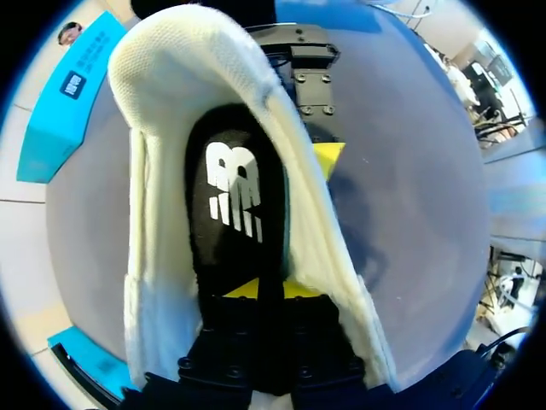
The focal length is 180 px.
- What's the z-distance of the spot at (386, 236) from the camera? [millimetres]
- Roughly 130 millimetres from the viewpoint.
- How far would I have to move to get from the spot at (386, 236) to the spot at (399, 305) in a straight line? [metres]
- Looks like 0.079 metres.
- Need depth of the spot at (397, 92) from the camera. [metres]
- That's 0.131 metres.
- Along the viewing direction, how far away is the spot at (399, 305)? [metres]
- Roughly 0.127 metres from the viewpoint.
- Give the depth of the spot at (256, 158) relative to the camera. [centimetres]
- I'd say 9.9 centimetres.
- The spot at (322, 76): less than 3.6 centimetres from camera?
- No
